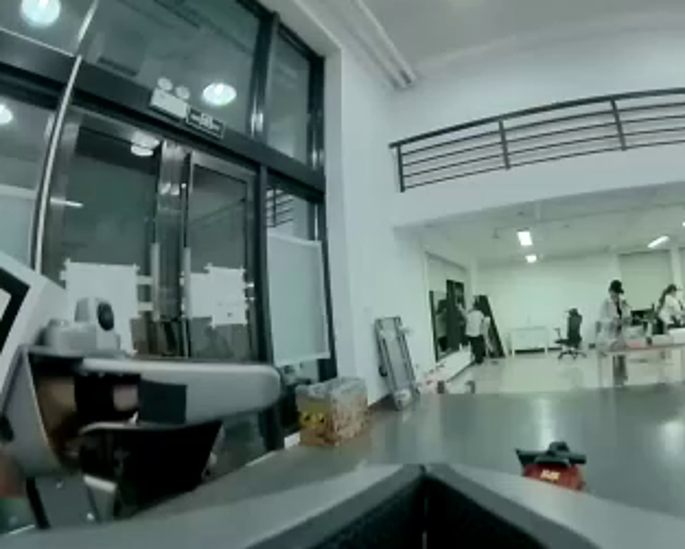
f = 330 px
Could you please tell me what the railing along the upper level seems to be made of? It seems to be made of dark-painted metal.
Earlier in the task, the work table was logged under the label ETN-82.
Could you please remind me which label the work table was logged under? ETN-82
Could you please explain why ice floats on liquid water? Ice floats because water expands as it freezes, making ice less dense than liquid water.
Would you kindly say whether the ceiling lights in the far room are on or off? They are on
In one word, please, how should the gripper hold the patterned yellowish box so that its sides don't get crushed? Gently
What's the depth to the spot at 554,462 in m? 0.94
